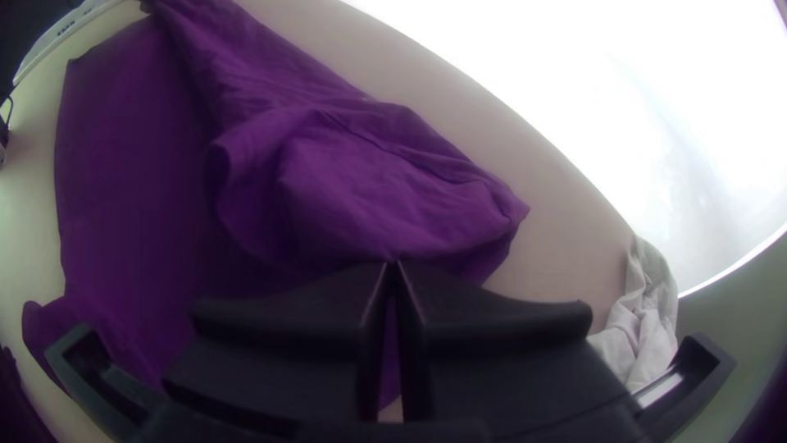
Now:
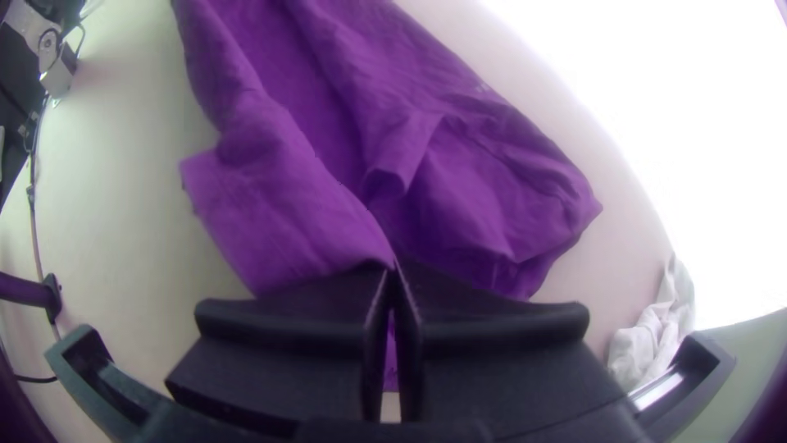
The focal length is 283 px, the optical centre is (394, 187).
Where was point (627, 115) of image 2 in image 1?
[551, 104]
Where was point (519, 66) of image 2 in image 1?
[412, 76]
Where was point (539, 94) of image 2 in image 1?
[437, 102]
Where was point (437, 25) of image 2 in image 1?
[318, 52]
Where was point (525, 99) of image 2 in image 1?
[421, 110]
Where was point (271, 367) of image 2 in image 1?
on the gripper
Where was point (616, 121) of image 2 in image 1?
[537, 113]
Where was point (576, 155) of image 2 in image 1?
[491, 159]
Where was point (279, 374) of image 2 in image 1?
on the gripper
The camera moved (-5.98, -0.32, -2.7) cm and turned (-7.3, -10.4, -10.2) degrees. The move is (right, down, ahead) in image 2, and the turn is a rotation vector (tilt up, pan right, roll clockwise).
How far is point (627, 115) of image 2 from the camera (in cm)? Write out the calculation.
In image 1: (551, 104)
Lens distortion: too large to triangulate
Estimated depth ≈ 37.5 cm
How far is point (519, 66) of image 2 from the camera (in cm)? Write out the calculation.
In image 1: (412, 76)
Lens distortion: too large to triangulate
Estimated depth ≈ 32.8 cm
